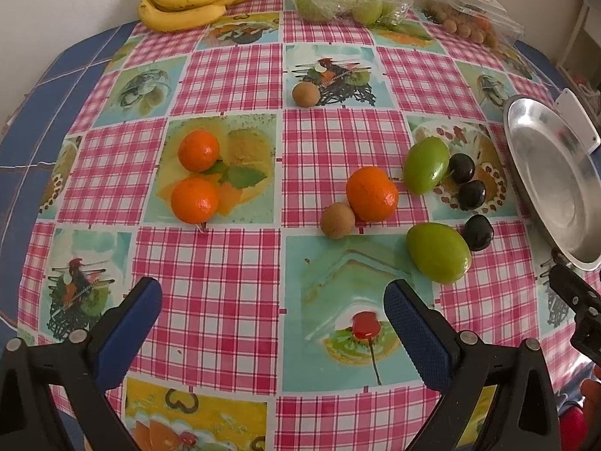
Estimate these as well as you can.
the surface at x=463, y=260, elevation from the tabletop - 2.9 centimeters.
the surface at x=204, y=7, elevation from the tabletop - 3.1 centimeters.
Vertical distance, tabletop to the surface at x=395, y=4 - 5.1 centimeters.
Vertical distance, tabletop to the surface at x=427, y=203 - 0.0 centimeters.
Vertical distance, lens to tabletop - 18.9 centimeters.
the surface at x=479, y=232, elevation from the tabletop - 1.8 centimeters.
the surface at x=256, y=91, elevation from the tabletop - 0.0 centimeters.
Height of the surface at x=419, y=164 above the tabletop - 2.7 centimeters.
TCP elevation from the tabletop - 5.7 centimeters.
